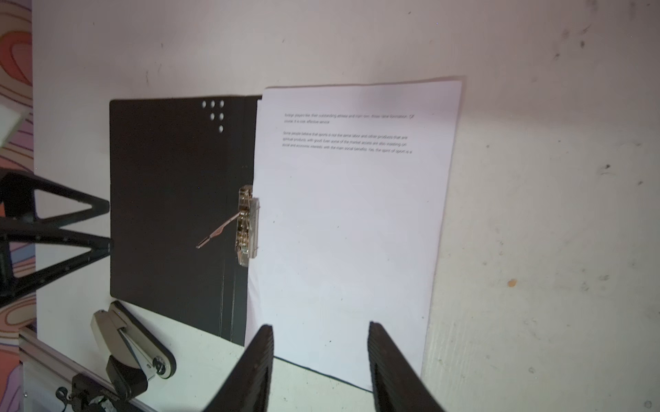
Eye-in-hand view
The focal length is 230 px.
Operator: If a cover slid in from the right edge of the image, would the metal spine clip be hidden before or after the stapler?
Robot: before
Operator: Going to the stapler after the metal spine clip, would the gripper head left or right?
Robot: left
